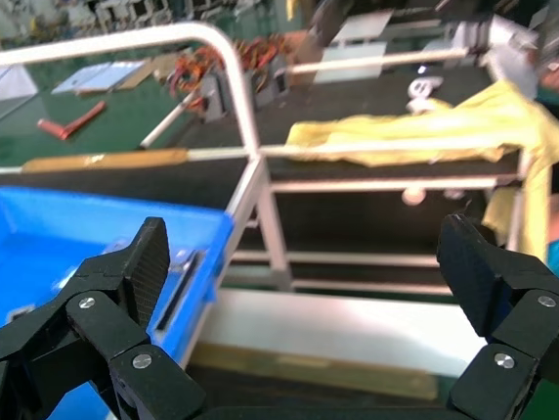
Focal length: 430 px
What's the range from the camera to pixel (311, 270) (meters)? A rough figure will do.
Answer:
1.43 meters
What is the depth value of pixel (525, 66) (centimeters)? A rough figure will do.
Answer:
133 centimeters
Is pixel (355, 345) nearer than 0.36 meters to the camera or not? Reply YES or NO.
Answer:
NO
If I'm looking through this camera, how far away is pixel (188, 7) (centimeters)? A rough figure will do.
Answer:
564 centimeters
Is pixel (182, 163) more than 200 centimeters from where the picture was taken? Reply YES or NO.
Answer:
NO
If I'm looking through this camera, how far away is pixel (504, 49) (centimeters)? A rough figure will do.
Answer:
139 centimeters
